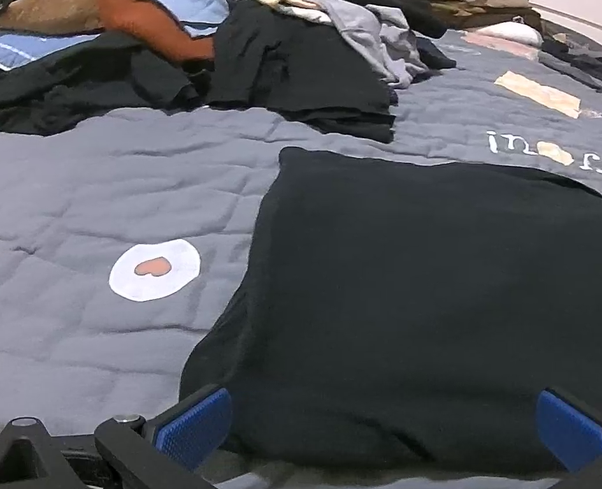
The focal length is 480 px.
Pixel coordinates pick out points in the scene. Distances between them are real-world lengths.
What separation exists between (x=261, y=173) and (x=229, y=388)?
283 mm

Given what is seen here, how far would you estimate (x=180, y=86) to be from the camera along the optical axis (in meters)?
0.58

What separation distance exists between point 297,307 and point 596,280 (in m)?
0.23

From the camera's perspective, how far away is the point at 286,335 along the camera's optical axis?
0.26 metres

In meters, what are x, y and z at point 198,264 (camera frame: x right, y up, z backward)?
(-0.076, -0.014, -0.350)

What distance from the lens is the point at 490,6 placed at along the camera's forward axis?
4.573ft

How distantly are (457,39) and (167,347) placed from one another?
1.31 m

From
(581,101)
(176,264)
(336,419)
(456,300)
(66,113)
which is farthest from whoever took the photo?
(581,101)

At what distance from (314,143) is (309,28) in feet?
0.94

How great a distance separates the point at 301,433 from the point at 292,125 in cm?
42.9

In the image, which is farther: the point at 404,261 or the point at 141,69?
the point at 141,69

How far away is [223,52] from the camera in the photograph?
24.15 inches

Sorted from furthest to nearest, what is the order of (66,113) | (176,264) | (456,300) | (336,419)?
1. (66,113)
2. (176,264)
3. (456,300)
4. (336,419)

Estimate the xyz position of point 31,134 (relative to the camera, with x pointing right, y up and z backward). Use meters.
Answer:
(-0.352, 0.142, -0.535)

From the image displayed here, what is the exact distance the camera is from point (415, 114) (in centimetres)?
65.8

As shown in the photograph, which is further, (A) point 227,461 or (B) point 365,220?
(B) point 365,220

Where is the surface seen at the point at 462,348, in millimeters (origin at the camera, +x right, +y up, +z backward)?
(95, -62, -268)

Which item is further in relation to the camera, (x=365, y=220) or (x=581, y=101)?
(x=581, y=101)

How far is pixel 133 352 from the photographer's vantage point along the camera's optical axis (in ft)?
0.92

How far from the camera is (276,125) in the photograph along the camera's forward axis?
0.57m

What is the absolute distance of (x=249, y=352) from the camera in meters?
0.24

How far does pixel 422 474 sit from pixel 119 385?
17.8 centimetres

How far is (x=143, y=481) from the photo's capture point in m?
0.07
